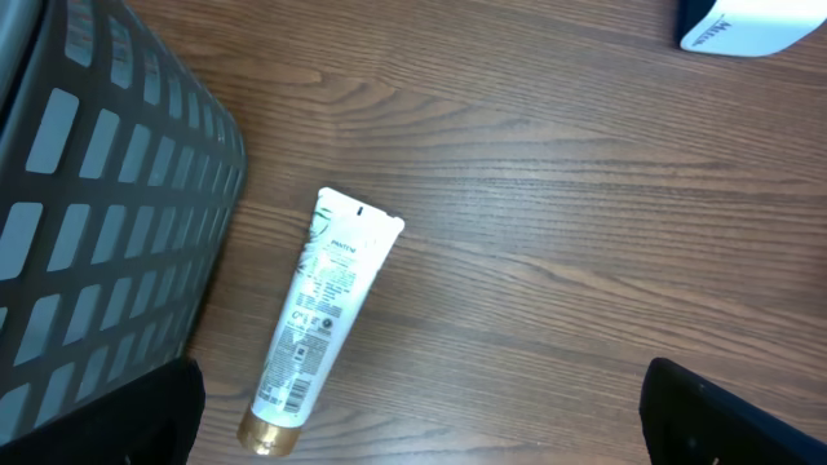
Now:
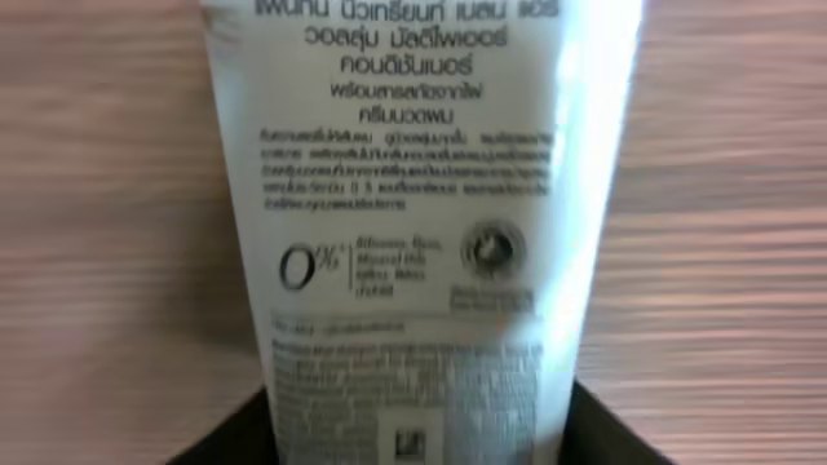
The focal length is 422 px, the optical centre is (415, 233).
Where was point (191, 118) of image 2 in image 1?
[403, 294]
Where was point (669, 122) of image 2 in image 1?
[507, 324]
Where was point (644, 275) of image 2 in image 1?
[497, 361]
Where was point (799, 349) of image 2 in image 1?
[535, 394]
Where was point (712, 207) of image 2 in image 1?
[515, 347]
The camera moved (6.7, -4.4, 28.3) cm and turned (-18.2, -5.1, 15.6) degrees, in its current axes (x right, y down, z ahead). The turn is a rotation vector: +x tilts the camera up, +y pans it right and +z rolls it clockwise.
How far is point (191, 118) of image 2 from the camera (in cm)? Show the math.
Match in image 1: (403, 294)
Lens distortion: small
Corrected for the turn = (403, 294) rotated by (18.2, 5.1, -15.6) degrees = (439, 156)
Disparity in x = 439 - 191 = 248 px
Pixels from centre = 439 - 415 = 24 px
Depth = (focal length * move right - pixels from centre * move ahead) / disparity = (422 * 6.7 - 24 * 28.3) / 248 = (2827.4 - 679.2) / 248 = 2148.2 / 248 = 8.7 cm
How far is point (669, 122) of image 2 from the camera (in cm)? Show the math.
Match in image 1: (507, 324)
Lens distortion: small
Corrected for the turn = (507, 324) rotated by (18.2, 5.1, -15.6) degrees = (549, 157)
Disparity in x = 549 - 669 = -120 px
Pixels from centre = 549 - 415 = 134 px
Depth = (focal length * move right - pixels from centre * move ahead) / disparity = (422 * 6.7 - 134 * 28.3) / (-120) = (2827.4 - 3792.2) / (-120) = -964.8 / (-120) = 8.0 cm
